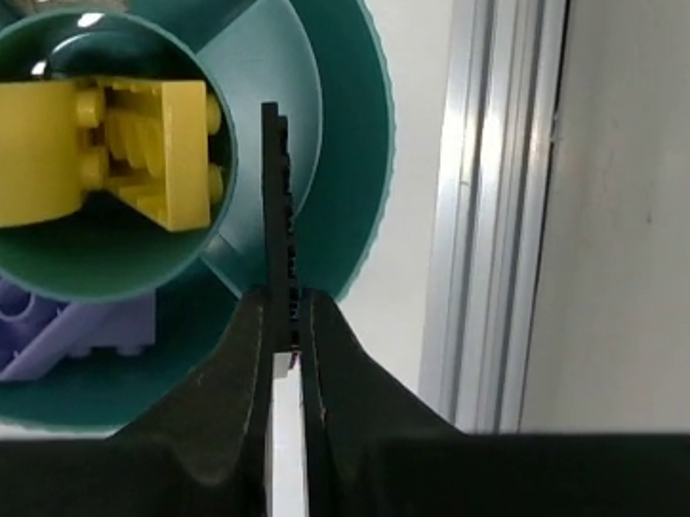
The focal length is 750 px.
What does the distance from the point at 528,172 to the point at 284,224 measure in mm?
209

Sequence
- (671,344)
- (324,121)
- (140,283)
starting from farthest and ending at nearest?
(671,344) > (324,121) > (140,283)

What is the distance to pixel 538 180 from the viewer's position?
32.8 cm

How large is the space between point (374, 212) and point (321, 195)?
40 millimetres

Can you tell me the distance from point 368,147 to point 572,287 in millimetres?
168

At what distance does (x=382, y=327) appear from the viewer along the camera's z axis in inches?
12.49

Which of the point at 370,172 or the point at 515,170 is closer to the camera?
the point at 370,172

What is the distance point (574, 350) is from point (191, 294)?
179mm

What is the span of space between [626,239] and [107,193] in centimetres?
20.6

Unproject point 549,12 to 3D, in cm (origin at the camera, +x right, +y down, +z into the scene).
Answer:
(8.5, -10.3, 31.0)

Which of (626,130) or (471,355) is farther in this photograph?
(471,355)

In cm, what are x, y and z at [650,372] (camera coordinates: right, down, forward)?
(11.5, 4.2, 29.3)

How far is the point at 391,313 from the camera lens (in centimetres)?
31.7

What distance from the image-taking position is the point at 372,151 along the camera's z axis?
0.201 m

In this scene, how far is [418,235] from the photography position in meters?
0.310

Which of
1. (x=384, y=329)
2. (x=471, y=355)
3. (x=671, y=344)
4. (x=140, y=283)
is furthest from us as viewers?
(x=471, y=355)

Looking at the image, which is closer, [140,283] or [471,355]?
[140,283]

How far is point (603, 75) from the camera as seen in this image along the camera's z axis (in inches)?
12.15

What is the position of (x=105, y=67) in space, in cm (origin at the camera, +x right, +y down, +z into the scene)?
(-5.8, -4.6, 17.5)

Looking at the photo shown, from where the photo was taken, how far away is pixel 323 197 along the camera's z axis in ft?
0.761

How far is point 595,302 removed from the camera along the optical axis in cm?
32.5

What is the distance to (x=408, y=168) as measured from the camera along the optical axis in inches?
11.90
